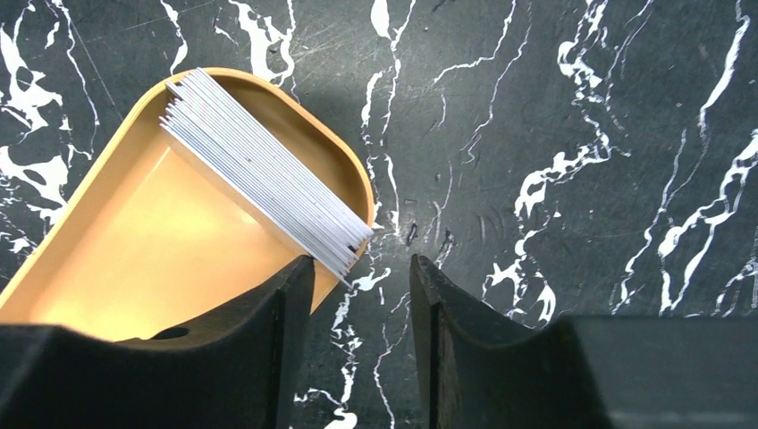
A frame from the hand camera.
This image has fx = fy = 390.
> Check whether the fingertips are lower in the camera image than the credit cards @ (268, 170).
yes
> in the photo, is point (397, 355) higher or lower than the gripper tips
lower
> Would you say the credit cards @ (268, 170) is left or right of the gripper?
left
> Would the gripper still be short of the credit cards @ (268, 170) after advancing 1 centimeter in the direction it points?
yes
